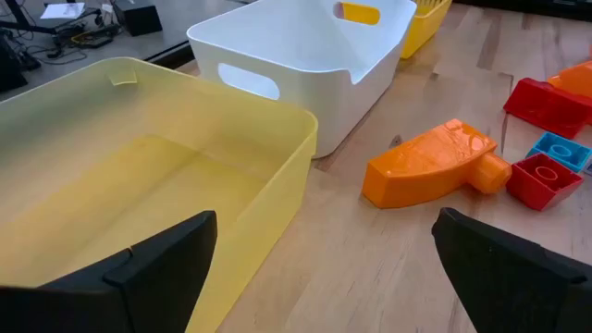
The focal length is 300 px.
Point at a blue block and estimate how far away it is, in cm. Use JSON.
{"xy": [561, 149], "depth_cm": 22.2}
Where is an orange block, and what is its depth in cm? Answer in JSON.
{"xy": [447, 158], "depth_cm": 20.3}
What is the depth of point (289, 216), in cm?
19.1
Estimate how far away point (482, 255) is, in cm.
8.1
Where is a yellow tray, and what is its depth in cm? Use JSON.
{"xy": [141, 146], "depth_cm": 25.6}
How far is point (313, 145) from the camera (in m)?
0.177
